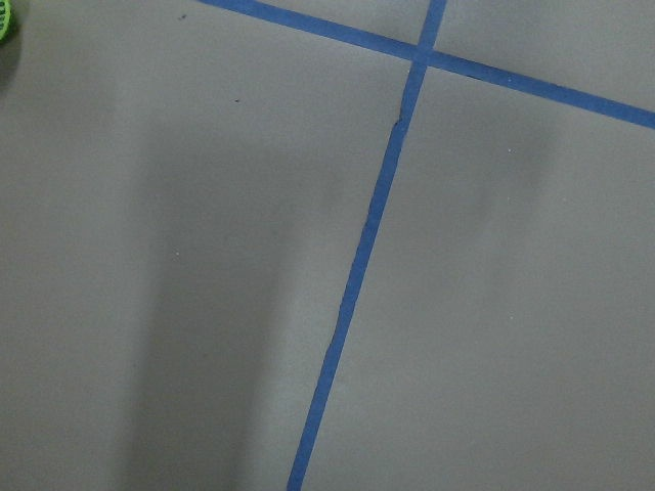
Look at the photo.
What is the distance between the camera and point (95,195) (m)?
about 0.325 m
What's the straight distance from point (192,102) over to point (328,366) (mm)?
about 202 mm
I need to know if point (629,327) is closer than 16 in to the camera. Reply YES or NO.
YES
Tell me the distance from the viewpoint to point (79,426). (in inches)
about 13.4 in
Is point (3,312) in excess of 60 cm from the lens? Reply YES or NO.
NO
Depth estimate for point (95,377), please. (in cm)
about 33.7 cm
